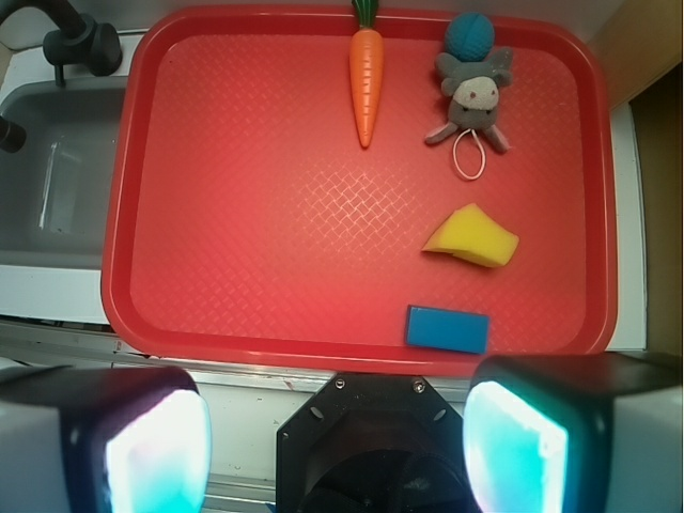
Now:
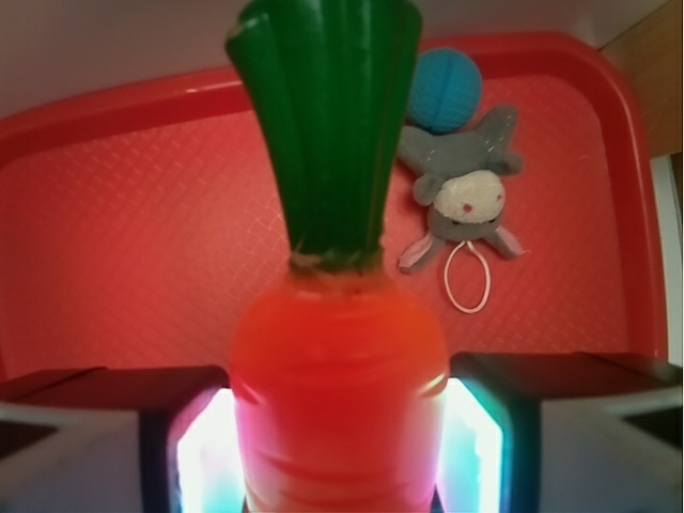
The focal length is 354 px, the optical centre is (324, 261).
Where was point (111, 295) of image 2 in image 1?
[238, 121]
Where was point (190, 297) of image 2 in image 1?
[287, 132]
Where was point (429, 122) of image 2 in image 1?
[458, 50]
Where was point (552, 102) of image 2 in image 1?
[544, 67]
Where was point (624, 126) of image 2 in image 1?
[592, 85]
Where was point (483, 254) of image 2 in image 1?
[482, 144]
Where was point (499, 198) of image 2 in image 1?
[493, 93]
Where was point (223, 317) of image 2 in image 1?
[304, 148]
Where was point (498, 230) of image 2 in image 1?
[494, 127]
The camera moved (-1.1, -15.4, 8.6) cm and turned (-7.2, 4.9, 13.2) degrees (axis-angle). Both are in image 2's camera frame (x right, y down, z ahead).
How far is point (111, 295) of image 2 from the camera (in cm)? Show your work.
Match in image 1: (238, 121)
Lens distortion: small
With the camera's turn undone = (238, 121) rotated by (7.2, -4.9, -13.2) degrees = (161, 92)
Shift in y = 92 - 295 = -203 px
Pixels from centre = 92 - 261 = -169 px
Depth = (focal length × move down - pixels from centre × move ahead) / shift = (354 × (-15.4) - (-169) × 8.6) / (-203) = (-5451.6 - (-1453.4)) / (-203) = -3998.2 / (-203) = 19.7 cm
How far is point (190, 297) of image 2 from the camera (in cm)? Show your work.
Match in image 1: (287, 132)
Lens distortion: small
With the camera's turn undone = (287, 132) rotated by (7.2, -4.9, -13.2) degrees = (217, 93)
Shift in y = 93 - 297 = -204 px
Pixels from centre = 93 - 261 = -168 px
Depth = (focal length × move down - pixels from centre × move ahead) / shift = (354 × (-15.4) - (-168) × 8.6) / (-204) = (-5451.6 - (-1444.8)) / (-204) = -4006.8 / (-204) = 19.6 cm
